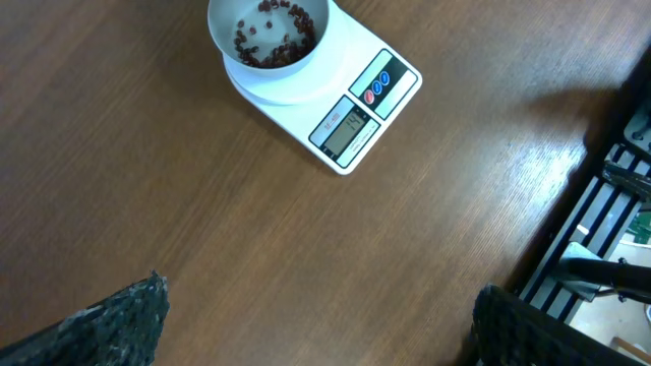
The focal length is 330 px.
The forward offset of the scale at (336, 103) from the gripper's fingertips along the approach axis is 31 cm.
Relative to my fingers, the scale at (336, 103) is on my right.
